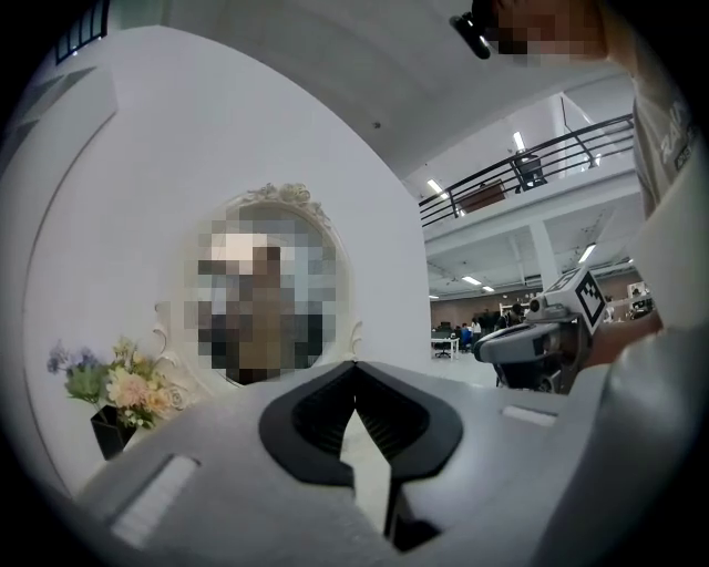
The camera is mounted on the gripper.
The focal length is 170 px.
the spot at <481, 230> depth (from camera) - 96.9 inches
the spot at <387, 357> camera range - 28.7 inches
range the spot at <481, 230> to the spot at <437, 176> - 104.7 inches
the spot at <427, 354> depth (from camera) - 38.2 inches
